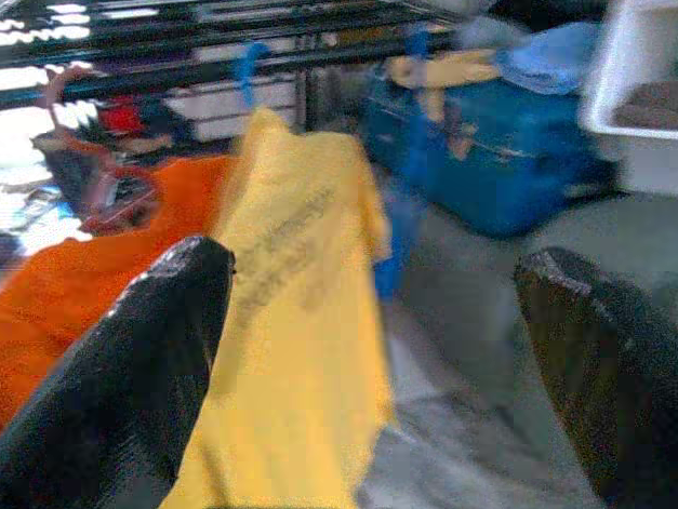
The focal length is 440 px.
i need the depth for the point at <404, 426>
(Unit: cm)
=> 94.3 centimetres.
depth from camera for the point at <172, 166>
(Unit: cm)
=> 41.5 centimetres.
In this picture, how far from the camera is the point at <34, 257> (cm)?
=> 31.9 centimetres.
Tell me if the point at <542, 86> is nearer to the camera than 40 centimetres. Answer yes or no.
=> No.
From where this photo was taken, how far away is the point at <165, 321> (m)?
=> 0.069 metres.
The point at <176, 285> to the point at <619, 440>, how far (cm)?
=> 7.7 centimetres.
